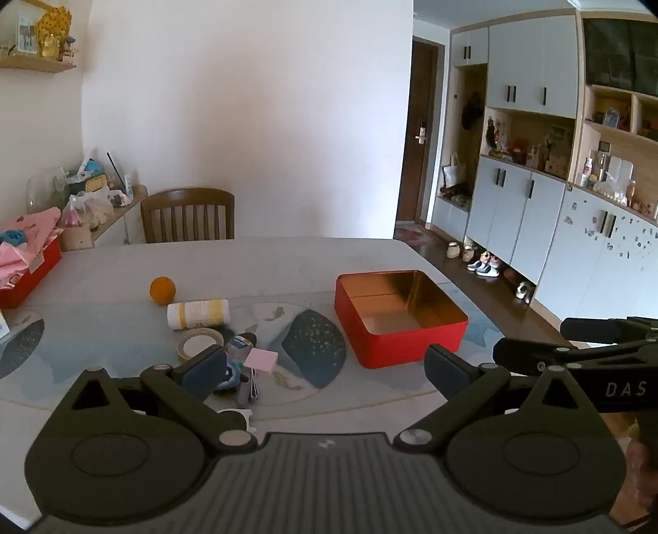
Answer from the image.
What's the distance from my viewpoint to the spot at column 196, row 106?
45.0in

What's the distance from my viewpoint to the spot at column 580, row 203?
56.8in

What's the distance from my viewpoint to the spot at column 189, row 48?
39.4in

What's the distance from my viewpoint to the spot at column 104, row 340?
16.9in

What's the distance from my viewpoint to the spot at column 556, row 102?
56.5in

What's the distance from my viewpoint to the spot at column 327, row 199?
59.1in

